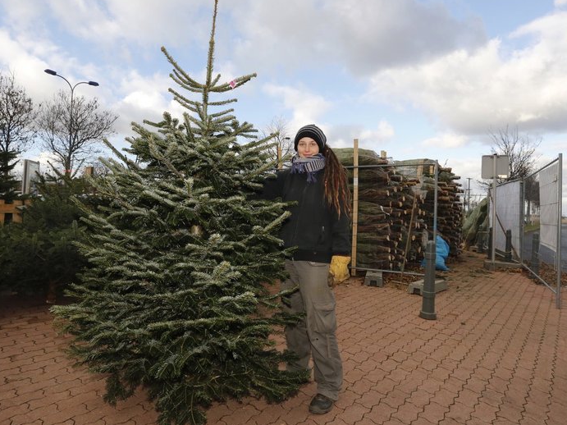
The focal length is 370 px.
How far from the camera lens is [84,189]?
6.06 metres

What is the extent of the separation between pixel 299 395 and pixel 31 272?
3.99 meters

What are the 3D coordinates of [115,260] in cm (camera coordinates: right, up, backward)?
(-109, -31, -238)

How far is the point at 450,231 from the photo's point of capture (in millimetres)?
13116

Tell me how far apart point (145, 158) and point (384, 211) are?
711cm

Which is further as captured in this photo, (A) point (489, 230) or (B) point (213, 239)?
(A) point (489, 230)

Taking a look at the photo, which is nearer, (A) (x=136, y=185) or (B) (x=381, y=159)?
(A) (x=136, y=185)

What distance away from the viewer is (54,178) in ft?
19.3

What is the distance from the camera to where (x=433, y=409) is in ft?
10.1

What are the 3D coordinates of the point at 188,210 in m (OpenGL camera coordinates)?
(-0.59, 0.01, -2.28)

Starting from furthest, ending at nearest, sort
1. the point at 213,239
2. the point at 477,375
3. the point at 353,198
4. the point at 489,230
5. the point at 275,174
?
the point at 489,230 > the point at 353,198 > the point at 477,375 > the point at 275,174 > the point at 213,239

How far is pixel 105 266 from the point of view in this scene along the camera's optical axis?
2.36m

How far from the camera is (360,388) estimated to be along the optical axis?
3360 mm

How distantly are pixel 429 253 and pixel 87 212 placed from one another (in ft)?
16.1

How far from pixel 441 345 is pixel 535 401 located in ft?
4.22

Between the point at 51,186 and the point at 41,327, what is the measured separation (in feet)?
8.13

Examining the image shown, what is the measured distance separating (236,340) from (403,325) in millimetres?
3706

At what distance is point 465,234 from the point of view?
1683cm

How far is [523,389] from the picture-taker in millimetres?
3530

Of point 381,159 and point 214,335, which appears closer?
point 214,335

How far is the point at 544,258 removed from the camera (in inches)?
593

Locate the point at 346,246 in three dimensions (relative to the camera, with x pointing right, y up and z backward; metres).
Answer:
(0.47, -0.25, -2.83)

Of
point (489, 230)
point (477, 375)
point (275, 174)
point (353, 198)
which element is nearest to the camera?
point (275, 174)
